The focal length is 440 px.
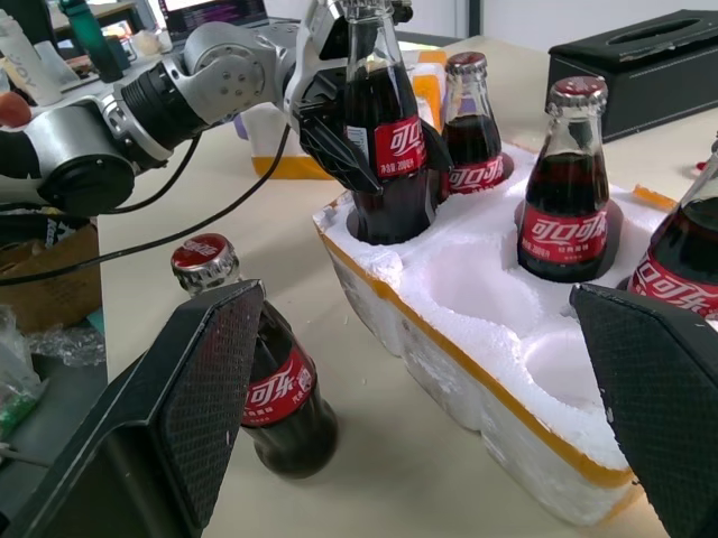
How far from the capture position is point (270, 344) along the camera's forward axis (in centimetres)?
22.3

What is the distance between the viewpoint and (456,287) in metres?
0.279

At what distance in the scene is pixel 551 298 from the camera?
26.9 cm

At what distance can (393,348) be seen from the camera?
0.331 m

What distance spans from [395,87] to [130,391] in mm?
238

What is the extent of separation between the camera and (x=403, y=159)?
0.278 meters

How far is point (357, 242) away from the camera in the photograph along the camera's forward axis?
0.307 m

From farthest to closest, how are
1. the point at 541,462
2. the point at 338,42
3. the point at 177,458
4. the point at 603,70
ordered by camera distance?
the point at 603,70 > the point at 338,42 > the point at 541,462 > the point at 177,458

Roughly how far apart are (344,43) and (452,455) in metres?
0.269

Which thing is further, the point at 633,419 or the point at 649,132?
the point at 649,132

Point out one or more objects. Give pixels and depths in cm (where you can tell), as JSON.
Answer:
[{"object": "small glass cola bottle", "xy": [381, 135]}, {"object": "white foam crate", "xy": [471, 337], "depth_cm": 22.5}]

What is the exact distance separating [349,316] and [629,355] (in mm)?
308

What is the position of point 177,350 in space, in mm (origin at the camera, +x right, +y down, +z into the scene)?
(-26, 12, 66)

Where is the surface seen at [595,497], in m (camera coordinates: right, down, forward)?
(0.109, 0.103, 0.197)

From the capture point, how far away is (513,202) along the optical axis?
1.016 feet

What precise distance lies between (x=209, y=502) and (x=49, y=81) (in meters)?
1.544

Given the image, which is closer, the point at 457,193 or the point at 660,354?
the point at 660,354

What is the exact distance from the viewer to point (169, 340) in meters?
0.069
